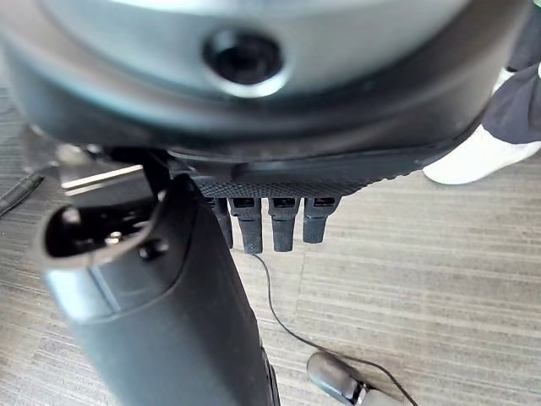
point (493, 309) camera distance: 22 inches
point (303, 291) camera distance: 27 inches
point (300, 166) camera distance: 3 inches
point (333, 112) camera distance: 2 inches
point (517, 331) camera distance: 21 inches
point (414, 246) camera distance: 26 inches
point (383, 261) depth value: 26 inches
